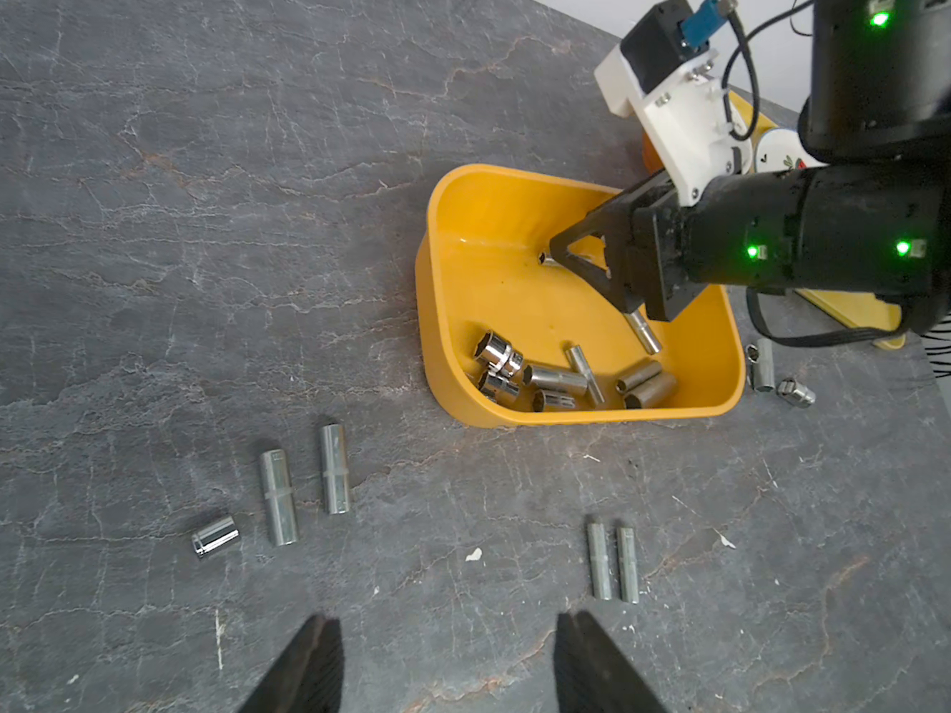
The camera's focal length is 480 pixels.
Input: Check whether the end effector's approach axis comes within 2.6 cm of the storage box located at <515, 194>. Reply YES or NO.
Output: NO
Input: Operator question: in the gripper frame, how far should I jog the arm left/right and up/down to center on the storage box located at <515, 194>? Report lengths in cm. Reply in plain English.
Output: The sideways and vertical offset from the gripper's axis to the storage box located at <515, 194> is 4.9 cm right and 3.2 cm up.
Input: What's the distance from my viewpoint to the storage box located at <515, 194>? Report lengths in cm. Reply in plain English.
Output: The range from the camera to the storage box located at <515, 194> is 34.3 cm.
